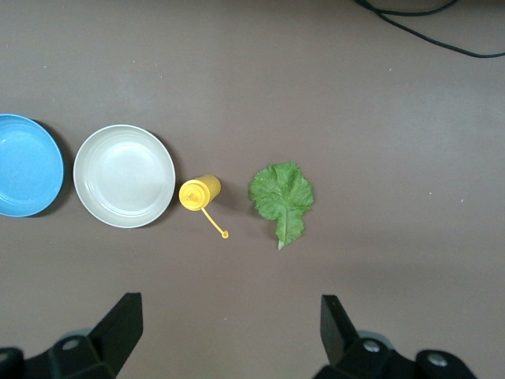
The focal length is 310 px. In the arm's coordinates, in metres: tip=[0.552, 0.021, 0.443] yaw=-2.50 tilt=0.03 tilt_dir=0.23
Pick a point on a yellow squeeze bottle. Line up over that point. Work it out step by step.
Yellow squeeze bottle: at (197, 193)
Going straight down, the gripper lands at: (254, 198)
Offset right in the image ≈ -0.080 m
Offset up in the image ≈ 0.027 m
Image right, in the arm's axes = (cos(yaw), sin(yaw)) = (cos(-2.50), sin(-2.50)) = (-0.801, -0.598)
Image up, in the arm's axes = (-sin(yaw), cos(yaw)) = (0.598, -0.801)
Move = offset right · image right + offset up · image up = -0.080 · (-0.801, -0.598) + 0.027 · (0.598, -0.801) = (0.080, 0.026) m
Target = tip + move = (0.552, 0.021) + (0.080, 0.026) = (0.632, 0.047) m
Length of the move = √(0.080² + 0.026²) = 0.084 m
Lined up before moving (within 0.02 m)? 0.084 ≥ 0.02, so no
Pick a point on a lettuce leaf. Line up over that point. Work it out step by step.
Lettuce leaf: at (281, 193)
Going straight down, the gripper lands at: (254, 198)
Offset right in the image ≈ 0.052 m
Offset up in the image ≈ 0.010 m
Image right, in the arm's axes = (cos(yaw), sin(yaw)) = (cos(-2.50), sin(-2.50)) = (-0.801, -0.598)
Image up, in the arm's axes = (-sin(yaw), cos(yaw)) = (0.598, -0.801)
Move = offset right · image right + offset up · image up = 0.052 · (-0.801, -0.598) + 0.010 · (0.598, -0.801) = (-0.036, -0.039) m
Target = tip + move = (0.552, 0.021) + (-0.036, -0.039) = (0.516, -0.018) m
Length of the move = √((-0.036)² + (-0.039)²) = 0.053 m
Lined up before moving (within 0.02 m)? 0.053 ≥ 0.02, so no
